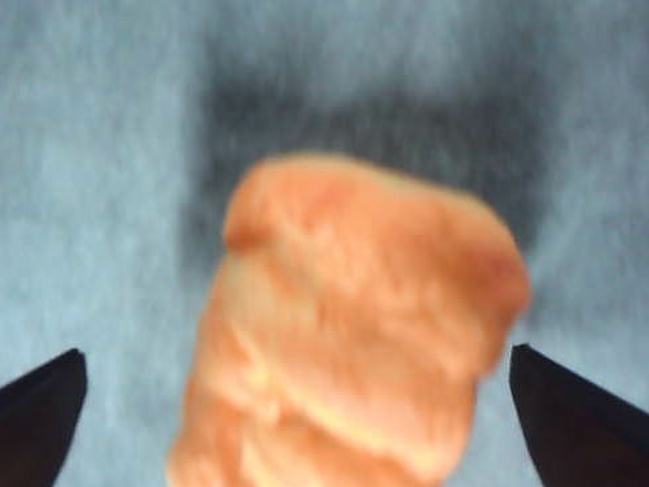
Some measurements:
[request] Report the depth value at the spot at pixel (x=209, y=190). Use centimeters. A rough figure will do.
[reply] 14 cm.
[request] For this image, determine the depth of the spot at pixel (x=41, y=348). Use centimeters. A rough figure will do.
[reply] 16 cm.
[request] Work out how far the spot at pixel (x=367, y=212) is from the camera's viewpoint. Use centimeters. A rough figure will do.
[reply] 10 cm.
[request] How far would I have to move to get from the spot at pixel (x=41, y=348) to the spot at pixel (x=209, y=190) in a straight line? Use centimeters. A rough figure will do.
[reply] 7 cm.
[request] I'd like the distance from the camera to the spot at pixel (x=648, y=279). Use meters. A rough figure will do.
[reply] 0.13 m.
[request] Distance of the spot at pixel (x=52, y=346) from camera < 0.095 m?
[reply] No.
